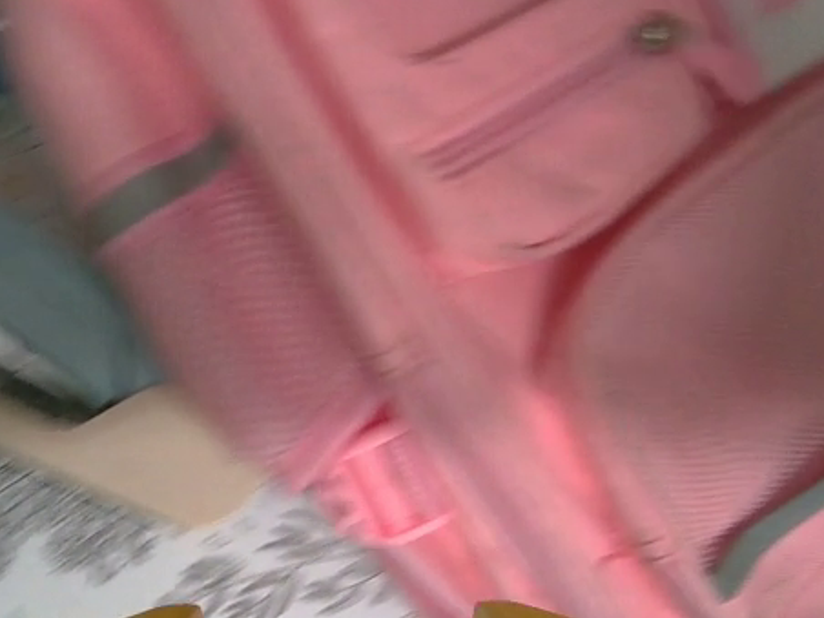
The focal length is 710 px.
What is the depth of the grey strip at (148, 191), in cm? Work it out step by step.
True size ≈ 4.0 cm
Edges: (88, 227), (233, 142)
Apparent size = sqrt((233 - 88)^2 + (227 - 142)^2) = 168 px
Distance from the camera = focal length * true size / apparent size = 710 * 4.0 / 168 = 16.9 cm
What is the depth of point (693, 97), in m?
0.21
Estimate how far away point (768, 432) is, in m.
0.20
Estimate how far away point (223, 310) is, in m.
0.18
